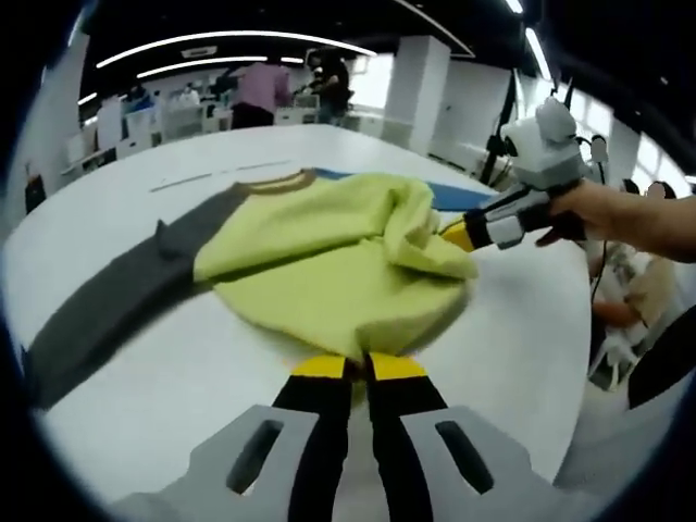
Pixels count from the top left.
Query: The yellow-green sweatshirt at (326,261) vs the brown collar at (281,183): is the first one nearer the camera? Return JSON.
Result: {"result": true}
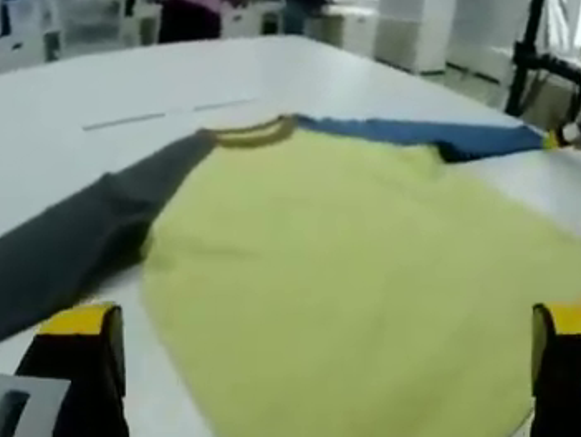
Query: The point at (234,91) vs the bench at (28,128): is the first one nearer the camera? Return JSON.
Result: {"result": false}
